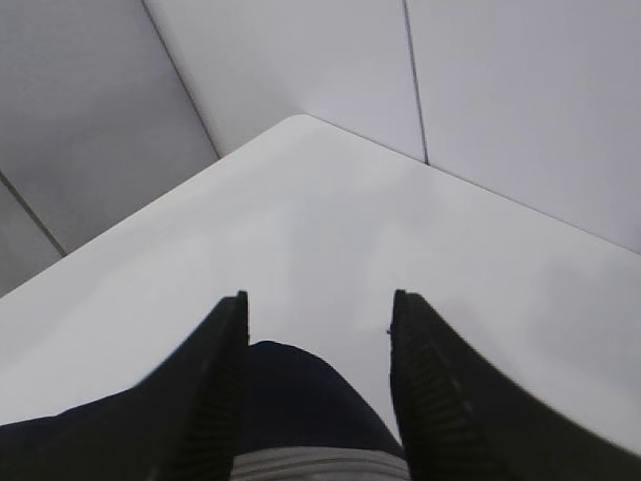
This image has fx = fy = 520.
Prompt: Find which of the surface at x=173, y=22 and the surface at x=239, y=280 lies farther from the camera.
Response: The surface at x=173, y=22.

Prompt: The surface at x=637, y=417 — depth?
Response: 36.4 cm.

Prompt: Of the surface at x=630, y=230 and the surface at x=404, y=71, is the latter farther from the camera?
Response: Yes.

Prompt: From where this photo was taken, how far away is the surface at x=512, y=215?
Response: 52.6 cm.

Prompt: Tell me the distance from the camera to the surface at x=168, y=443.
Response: 6.6 cm.

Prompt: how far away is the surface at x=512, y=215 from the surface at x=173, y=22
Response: 75.3 cm.

